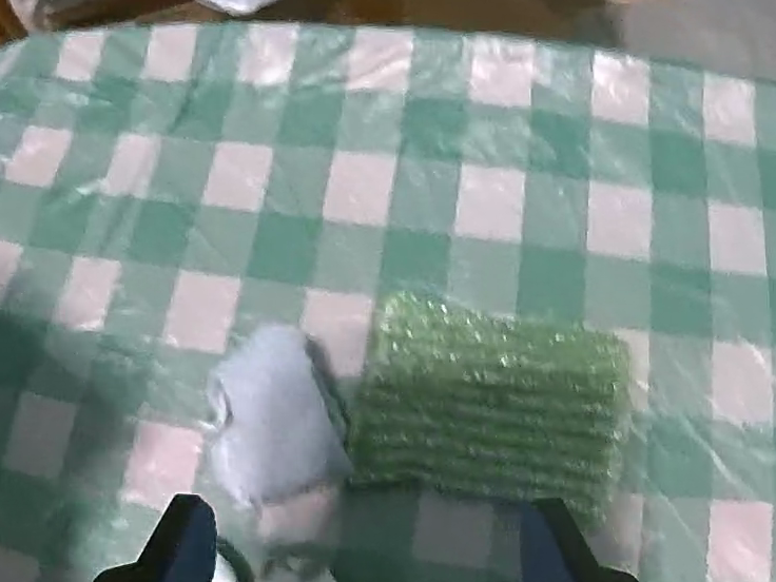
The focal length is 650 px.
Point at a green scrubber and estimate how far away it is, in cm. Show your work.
Location: (467, 402)
Edges: (360, 385), (624, 429)
Apparent span = √((624 − 360)² + (429 − 385)²) = 268 px
Real span ≈ 10.4 cm
Distance = focal length × real span / apparent span = 650 × 10.4 / 268 = 25.2 cm
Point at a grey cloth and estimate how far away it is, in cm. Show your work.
Location: (274, 406)
Edges: (241, 346), (296, 495)
Apparent span = √((296 − 241)² + (495 − 346)²) = 159 px
Real span ≈ 5.5 cm
Distance = focal length × real span / apparent span = 650 × 5.5 / 159 = 22.5 cm
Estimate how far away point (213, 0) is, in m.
0.458
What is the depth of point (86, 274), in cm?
28.1
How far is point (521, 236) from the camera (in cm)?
27.6
